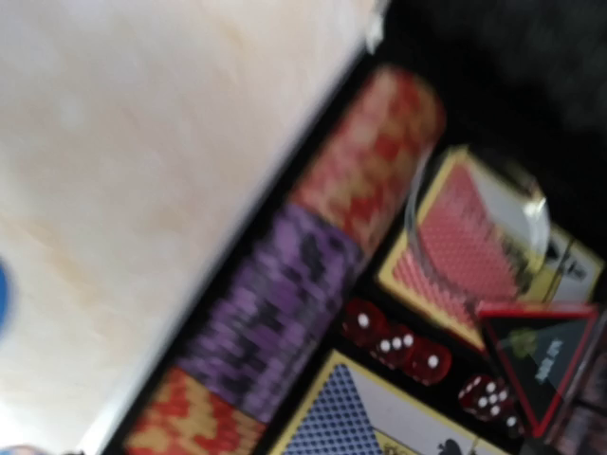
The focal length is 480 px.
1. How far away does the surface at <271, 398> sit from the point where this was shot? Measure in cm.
about 15.7 cm
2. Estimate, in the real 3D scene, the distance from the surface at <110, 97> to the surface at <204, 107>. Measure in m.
about 0.044 m
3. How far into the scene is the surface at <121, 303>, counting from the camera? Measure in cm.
about 19.2 cm
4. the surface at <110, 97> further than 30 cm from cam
nope
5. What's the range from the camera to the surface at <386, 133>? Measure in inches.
about 7.0 in
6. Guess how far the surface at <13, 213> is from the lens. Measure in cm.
about 19.1 cm
